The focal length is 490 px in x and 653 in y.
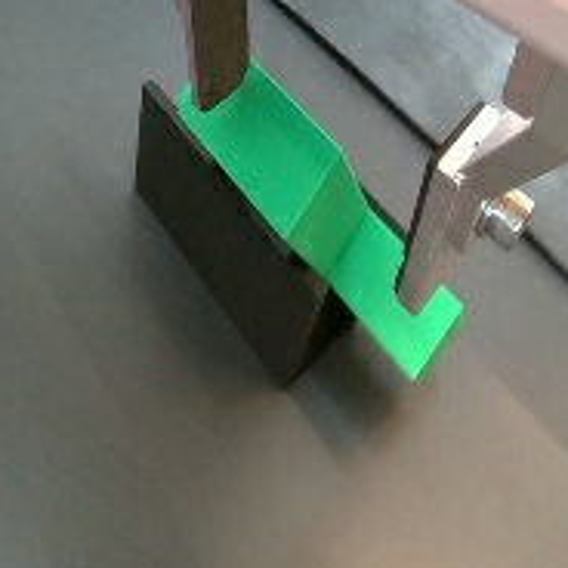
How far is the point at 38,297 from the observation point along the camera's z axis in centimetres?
20.6

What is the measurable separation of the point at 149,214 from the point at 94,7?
174mm

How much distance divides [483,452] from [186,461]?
14.4 cm

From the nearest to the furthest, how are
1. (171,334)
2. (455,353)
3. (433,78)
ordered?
1. (171,334)
2. (455,353)
3. (433,78)

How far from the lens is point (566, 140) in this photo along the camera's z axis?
0.09 m

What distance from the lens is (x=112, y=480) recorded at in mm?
176

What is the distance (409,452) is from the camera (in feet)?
0.73

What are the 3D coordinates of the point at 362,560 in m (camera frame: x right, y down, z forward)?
(0.030, 0.080, 0.189)

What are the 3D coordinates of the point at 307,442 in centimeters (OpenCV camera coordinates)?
(1.0, 5.1, 21.0)

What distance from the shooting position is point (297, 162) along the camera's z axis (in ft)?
0.54

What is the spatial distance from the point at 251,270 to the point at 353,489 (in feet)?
0.27

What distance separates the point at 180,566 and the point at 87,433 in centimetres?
5.1

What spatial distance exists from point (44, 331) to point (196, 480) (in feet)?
0.26

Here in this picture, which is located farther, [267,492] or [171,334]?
[171,334]

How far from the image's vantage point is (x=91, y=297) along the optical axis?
215 millimetres

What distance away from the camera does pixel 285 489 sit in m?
0.20

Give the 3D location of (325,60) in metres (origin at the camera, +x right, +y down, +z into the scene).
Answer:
(0.037, -0.149, 0.424)

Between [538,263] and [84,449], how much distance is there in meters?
0.31

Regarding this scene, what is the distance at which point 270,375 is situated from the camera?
0.731 ft

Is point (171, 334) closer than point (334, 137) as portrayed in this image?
Yes

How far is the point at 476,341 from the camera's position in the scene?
0.28 meters

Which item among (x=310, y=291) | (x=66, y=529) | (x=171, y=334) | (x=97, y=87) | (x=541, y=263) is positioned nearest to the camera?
(x=66, y=529)

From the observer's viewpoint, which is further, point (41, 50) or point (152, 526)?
point (41, 50)
